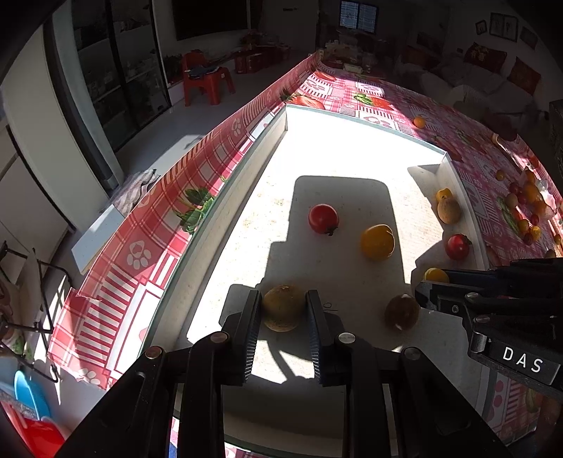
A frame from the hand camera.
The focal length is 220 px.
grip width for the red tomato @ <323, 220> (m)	0.022
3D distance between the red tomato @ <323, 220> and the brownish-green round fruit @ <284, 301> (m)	0.065
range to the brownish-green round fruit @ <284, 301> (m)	0.106
